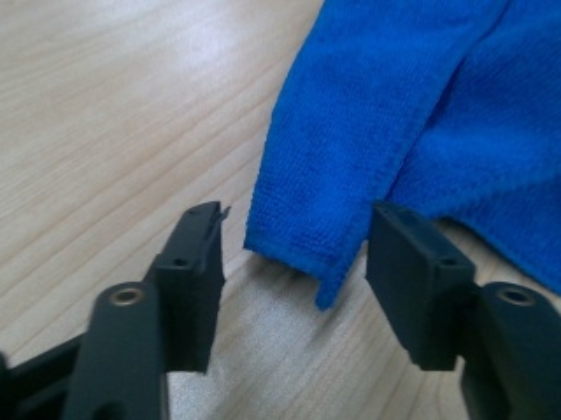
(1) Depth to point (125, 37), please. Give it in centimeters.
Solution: 18.8 centimeters or so.
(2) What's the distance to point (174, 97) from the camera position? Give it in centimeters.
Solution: 16.6 centimeters or so.
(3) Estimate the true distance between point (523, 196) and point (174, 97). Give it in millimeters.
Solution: About 142 millimeters, straight-line.
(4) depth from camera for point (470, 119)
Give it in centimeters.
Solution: Somewhere near 13.1 centimeters.
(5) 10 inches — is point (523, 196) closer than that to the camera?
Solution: yes
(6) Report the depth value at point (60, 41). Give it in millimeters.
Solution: 188 millimeters or so.
